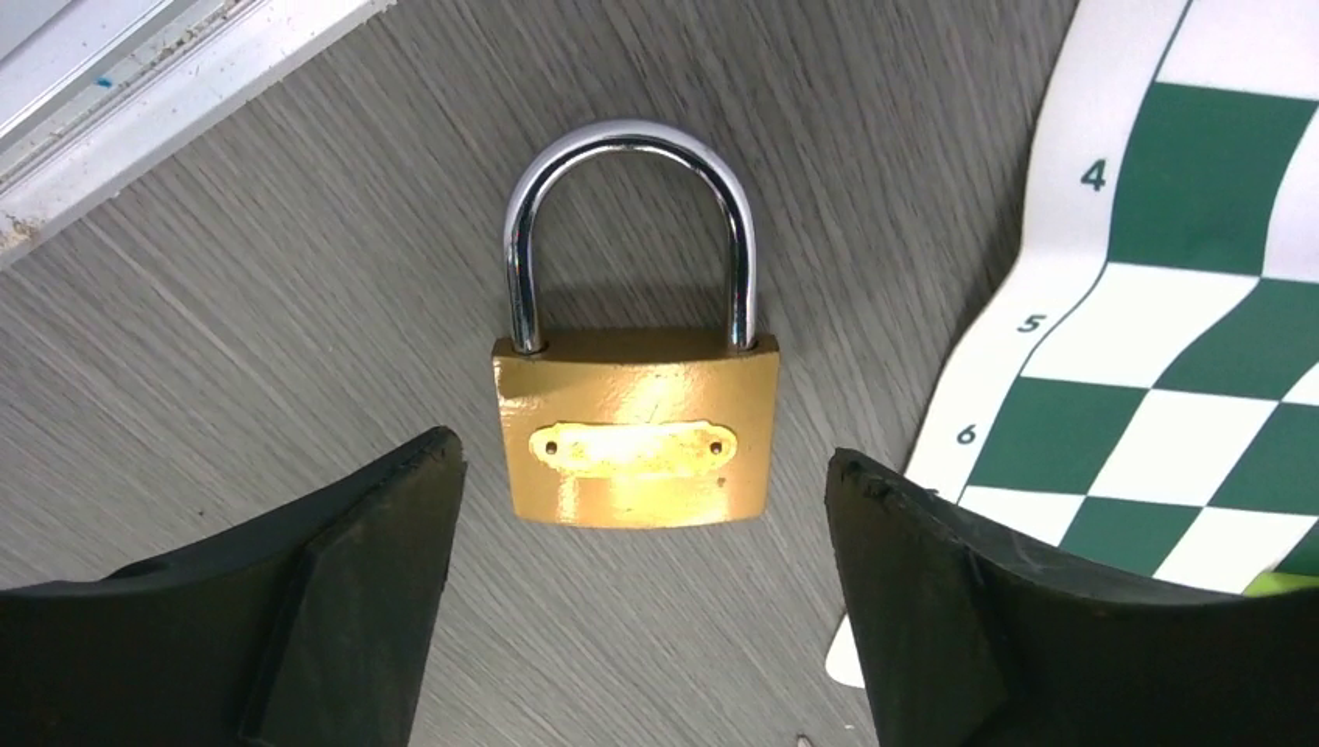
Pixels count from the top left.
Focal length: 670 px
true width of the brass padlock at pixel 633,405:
5.4 cm
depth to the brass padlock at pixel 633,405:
15.5 cm
